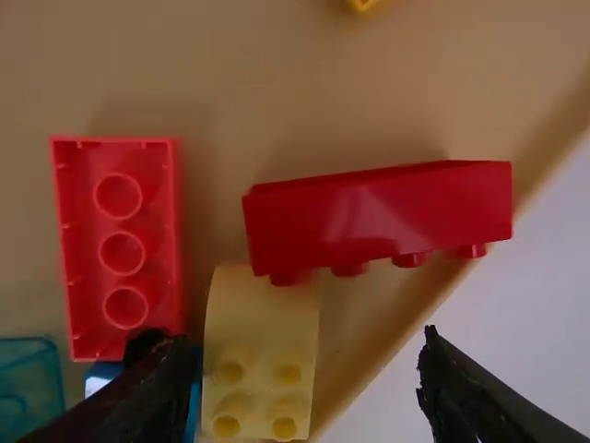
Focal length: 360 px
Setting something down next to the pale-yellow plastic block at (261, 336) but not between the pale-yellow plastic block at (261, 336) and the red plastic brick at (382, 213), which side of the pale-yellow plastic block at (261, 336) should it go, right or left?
left

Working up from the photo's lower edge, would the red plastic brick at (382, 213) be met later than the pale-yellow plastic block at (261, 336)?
yes

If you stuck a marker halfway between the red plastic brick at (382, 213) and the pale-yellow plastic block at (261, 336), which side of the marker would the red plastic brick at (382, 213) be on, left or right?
right

